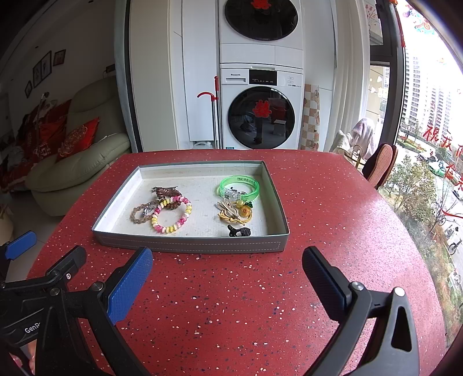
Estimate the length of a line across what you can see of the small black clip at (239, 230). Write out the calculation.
True span ≈ 3.0 cm
Edge pixels: (229, 230), (250, 230)
Span in the image = 250 − 229 = 21 px
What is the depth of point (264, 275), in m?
0.204
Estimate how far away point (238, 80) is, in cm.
102.7
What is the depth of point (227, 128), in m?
1.249
